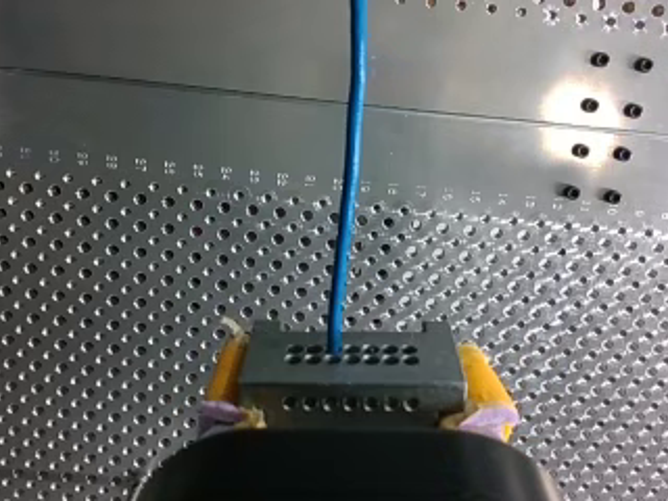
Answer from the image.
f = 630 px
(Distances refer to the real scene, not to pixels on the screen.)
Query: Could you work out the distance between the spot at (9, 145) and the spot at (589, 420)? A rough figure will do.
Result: 48 centimeters
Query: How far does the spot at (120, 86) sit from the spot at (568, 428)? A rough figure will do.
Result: 43 centimeters
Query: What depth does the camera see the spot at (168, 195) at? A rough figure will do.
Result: 45 centimeters
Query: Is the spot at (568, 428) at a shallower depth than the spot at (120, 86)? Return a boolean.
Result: False
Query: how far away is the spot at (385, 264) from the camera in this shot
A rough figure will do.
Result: 47 centimeters
